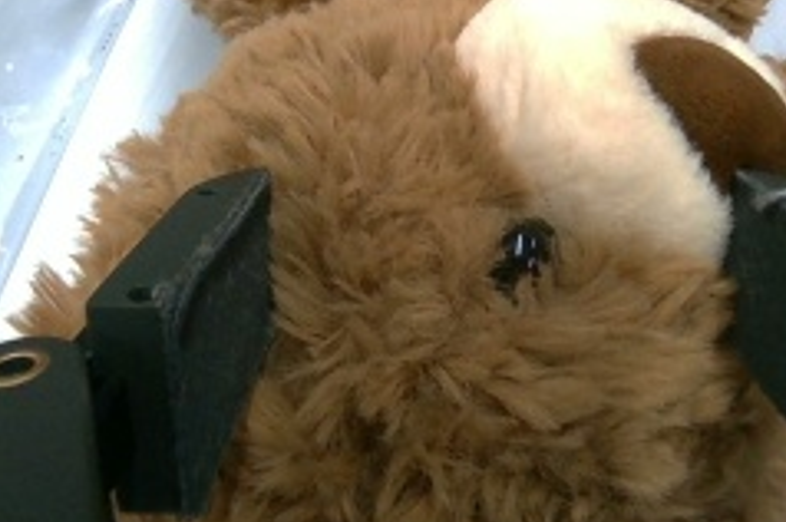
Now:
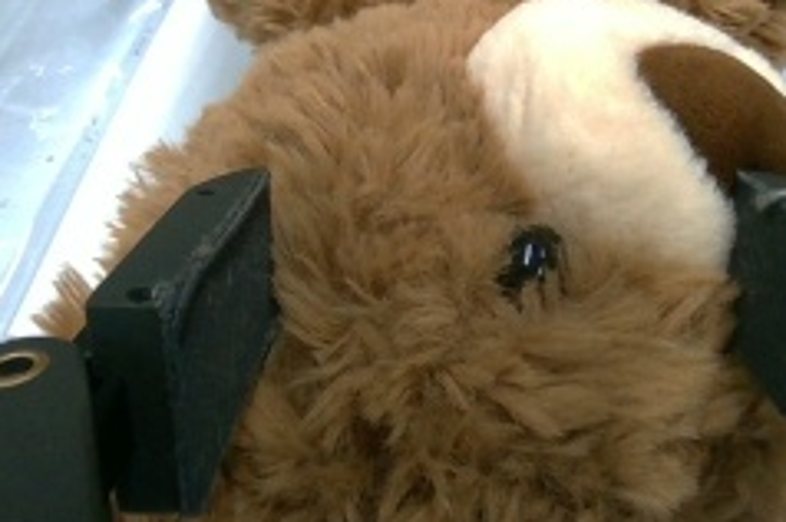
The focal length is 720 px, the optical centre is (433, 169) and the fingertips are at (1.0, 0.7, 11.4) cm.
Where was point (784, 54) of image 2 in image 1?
[748, 27]
